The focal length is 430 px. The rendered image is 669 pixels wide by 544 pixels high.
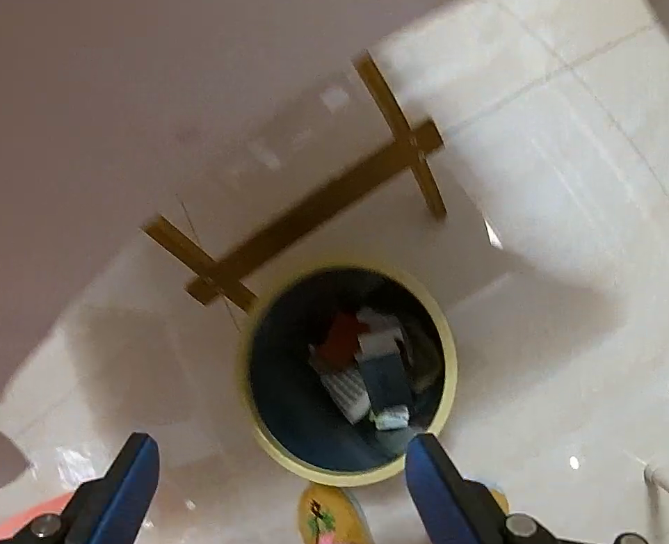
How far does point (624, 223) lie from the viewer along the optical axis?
0.556 metres

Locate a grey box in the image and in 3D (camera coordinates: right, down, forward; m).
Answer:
(380,362), at (0.063, 0.120, 0.562)

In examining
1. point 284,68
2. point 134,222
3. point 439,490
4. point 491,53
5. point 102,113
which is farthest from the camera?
point 491,53

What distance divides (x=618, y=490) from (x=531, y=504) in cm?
15.0

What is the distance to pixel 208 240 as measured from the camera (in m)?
0.784

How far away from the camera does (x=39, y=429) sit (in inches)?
34.10

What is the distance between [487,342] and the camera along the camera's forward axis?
1.959ft

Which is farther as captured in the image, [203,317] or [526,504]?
[203,317]

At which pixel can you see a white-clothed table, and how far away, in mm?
(141, 57), 114 mm

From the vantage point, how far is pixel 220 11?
0.116 m

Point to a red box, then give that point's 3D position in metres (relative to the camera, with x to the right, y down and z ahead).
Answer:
(342, 334), at (0.012, 0.087, 0.595)

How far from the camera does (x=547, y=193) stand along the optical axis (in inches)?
23.74

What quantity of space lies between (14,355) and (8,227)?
140 millimetres

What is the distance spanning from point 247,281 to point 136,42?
0.635 meters

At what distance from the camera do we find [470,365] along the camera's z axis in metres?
0.599

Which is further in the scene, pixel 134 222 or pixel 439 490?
pixel 134 222

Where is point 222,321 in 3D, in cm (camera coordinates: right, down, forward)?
(-20.1, 8.8, 74.2)

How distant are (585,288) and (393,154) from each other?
0.347 meters

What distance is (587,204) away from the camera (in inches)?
22.79

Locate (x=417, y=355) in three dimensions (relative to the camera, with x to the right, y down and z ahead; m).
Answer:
(0.120, 0.117, 0.593)
